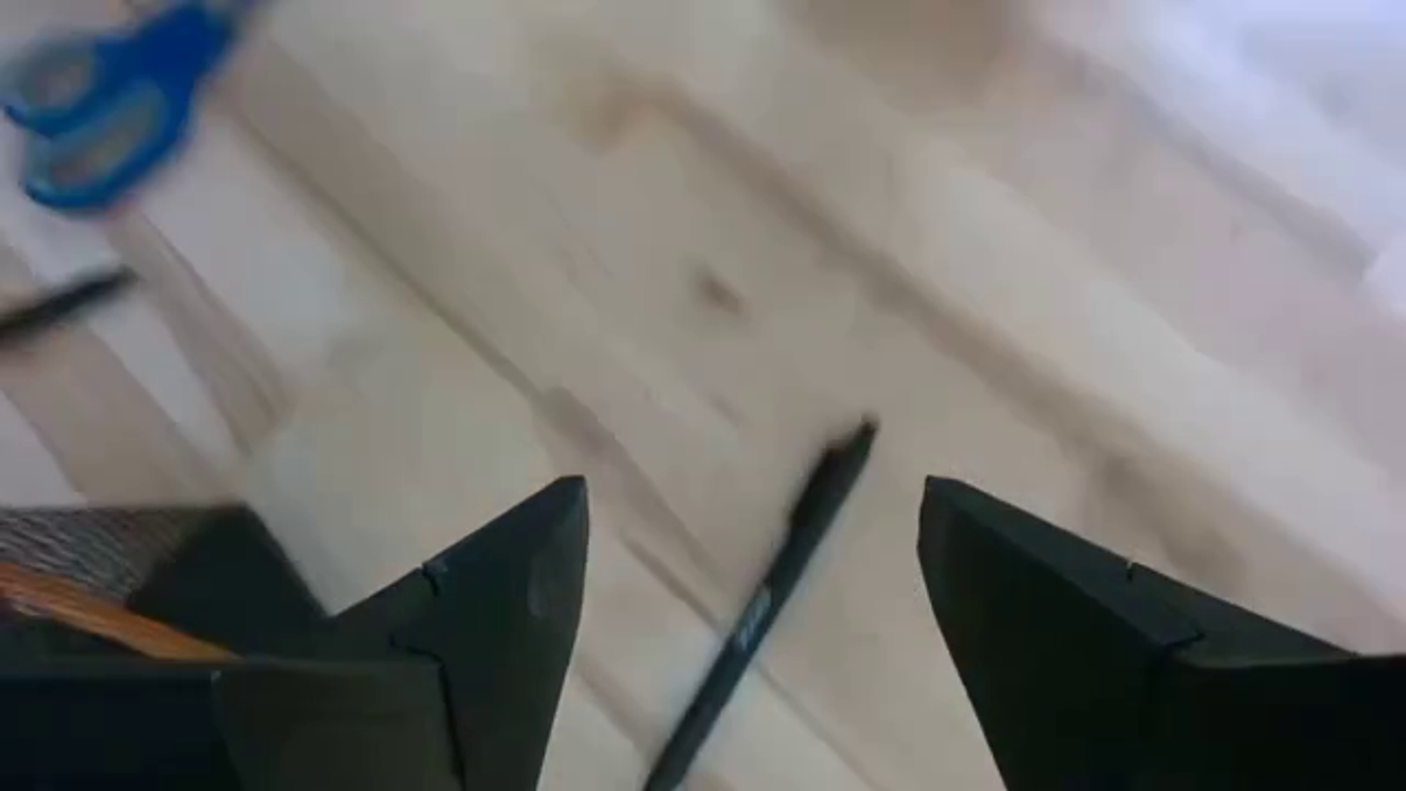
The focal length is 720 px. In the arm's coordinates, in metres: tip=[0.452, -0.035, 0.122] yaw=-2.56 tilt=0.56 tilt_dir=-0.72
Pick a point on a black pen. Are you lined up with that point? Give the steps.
Black pen: pixel (831, 480)
Where the gripper would land: (797, 516)
Error right in the image ≈ 0.011 m
Error up in the image ≈ 0.012 m
Image right, in the arm's axes = (cos(yaw), sin(yaw)) = (cos(-2.56), sin(-2.56)) = (-0.836, -0.549)
Image up, in the arm's axes = (-sin(yaw), cos(yaw)) = (0.549, -0.836)
Move = error right × image right + error up × image up = 0.011 × (-0.836, -0.549) + 0.012 × (0.549, -0.836) = (-0.003, -0.016) m
Target = tip + move = (0.452, -0.035) + (-0.003, -0.016) = (0.449, -0.051) m
Length of the move = √((-0.003)² + (-0.016)²) = 0.016 m
Lined up (within 0.02 m)? 0.016 < 0.02, so yes
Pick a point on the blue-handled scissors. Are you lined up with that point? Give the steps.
Blue-handled scissors: pixel (99, 88)
Where the gripper would land: (797, 516)
Error right in the image ≈ -0.266 m
Error up in the image ≈ 0.163 m
Image right, in the arm's axes = (cos(yaw), sin(yaw)) = (cos(-2.56), sin(-2.56)) = (-0.836, -0.549)
Image up, in the arm's axes = (-sin(yaw), cos(yaw)) = (0.549, -0.836)
Move = error right × image right + error up × image up = -0.266 × (-0.836, -0.549) + 0.163 × (0.549, -0.836) = (0.312, 0.010) m
Target = tip + move = (0.452, -0.035) + (0.312, 0.010) = (0.764, -0.025) m
Length of the move = √(0.312² + 0.010²) = 0.312 m
Lined up (within 0.02 m)? 0.312 ≥ 0.02, so no
